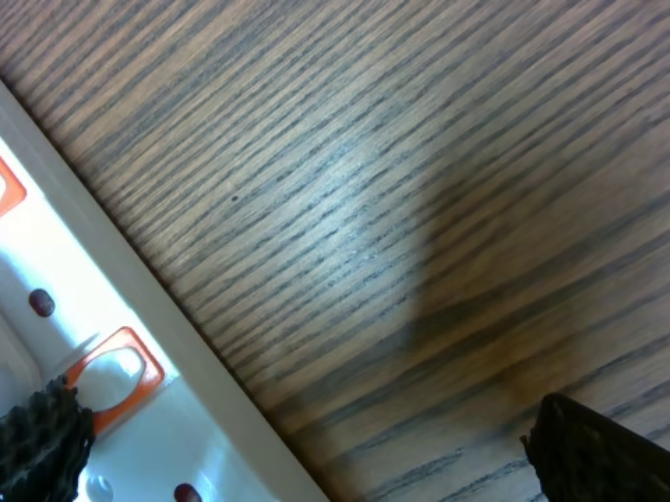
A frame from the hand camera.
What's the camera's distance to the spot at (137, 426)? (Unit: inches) ~4.0 in.
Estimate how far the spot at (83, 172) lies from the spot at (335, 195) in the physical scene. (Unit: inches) ~2.8 in.
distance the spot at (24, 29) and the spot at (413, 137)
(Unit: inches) ~4.4 in.
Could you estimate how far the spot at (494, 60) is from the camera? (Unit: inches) ~4.0 in.
